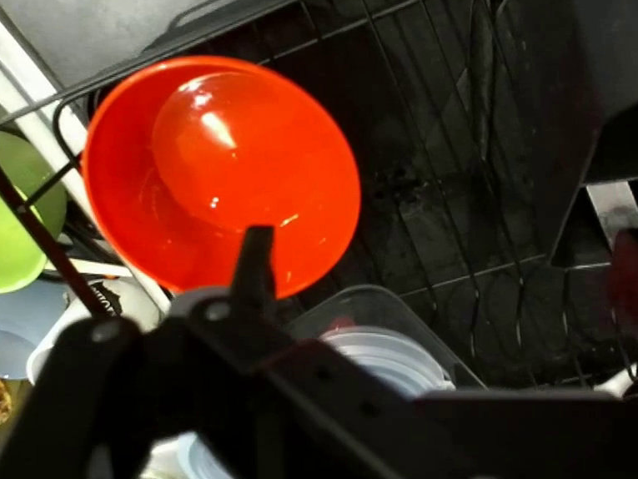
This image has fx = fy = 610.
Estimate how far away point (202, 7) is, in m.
0.36
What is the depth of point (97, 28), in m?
0.37
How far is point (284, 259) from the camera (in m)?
0.34
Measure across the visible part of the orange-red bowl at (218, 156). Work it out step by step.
Real span ≈ 13.9 cm
Edge pixels: (82, 169), (359, 182)
Span in pixels = √((359 - 82)² + (182 - 169)²) = 277 px
